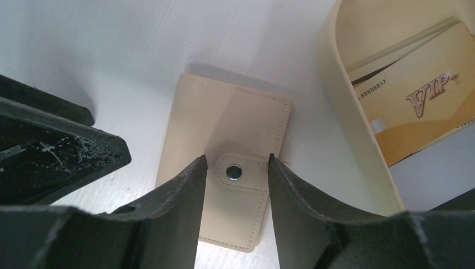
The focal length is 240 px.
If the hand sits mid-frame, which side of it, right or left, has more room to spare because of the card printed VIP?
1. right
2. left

2. left

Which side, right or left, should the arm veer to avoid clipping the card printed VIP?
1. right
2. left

2. left

